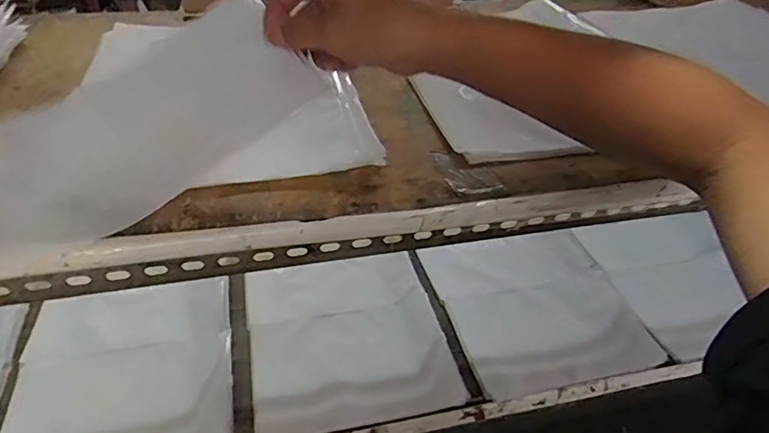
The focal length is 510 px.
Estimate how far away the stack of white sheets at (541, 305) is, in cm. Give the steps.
Edges: (418, 252), (666, 359)
Physical size ≈ 39.5 cm
Size in the image = sqrt((666 - 418)^2 + (359 - 252)^2) = 270 px
Distance from the camera = focal length * physical size / size in the image = 510 * 39.5 / 270 = 74.6 cm
